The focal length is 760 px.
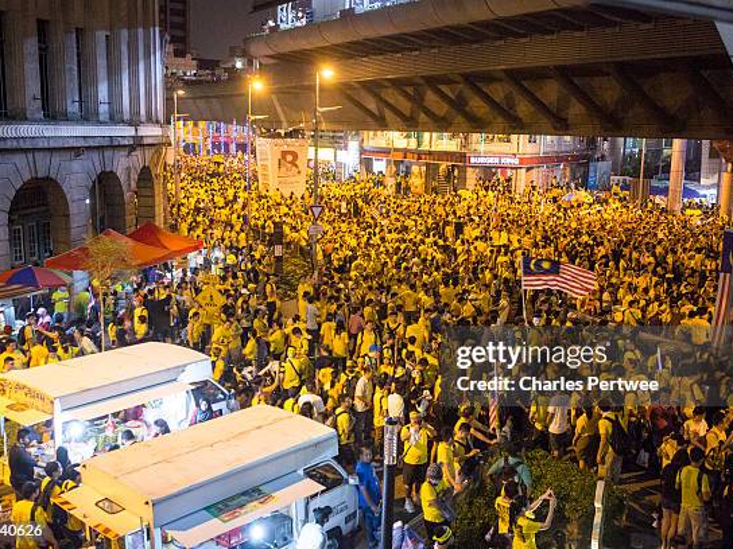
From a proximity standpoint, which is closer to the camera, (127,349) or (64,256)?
(127,349)

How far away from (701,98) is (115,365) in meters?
12.3

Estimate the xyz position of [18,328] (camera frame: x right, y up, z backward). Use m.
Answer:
(-8.18, -1.28, -17.92)

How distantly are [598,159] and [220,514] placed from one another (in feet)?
210

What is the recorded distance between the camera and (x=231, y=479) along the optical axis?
319 inches

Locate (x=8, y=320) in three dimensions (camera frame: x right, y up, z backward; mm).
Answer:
(-8678, -1128, -18500)

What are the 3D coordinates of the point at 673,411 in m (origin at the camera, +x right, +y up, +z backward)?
(4.69, -2.09, -11.66)

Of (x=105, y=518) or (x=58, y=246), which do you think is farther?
(x=58, y=246)

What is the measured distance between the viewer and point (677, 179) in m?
43.0

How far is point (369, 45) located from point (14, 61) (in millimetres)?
10128

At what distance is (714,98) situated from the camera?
15.1m

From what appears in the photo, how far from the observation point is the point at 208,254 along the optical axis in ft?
79.3

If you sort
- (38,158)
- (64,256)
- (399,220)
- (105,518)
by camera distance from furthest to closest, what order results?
1. (399,220)
2. (38,158)
3. (64,256)
4. (105,518)

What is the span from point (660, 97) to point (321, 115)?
15257mm

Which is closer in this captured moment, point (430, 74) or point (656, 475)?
point (656, 475)

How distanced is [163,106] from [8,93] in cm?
1026

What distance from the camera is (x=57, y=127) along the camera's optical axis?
21.2m

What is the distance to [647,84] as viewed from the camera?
16.5m

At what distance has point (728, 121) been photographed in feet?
49.5

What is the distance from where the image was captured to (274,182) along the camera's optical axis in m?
23.2

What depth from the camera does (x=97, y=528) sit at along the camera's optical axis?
764 centimetres

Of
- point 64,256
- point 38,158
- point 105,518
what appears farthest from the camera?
point 38,158

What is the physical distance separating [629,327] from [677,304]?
321cm
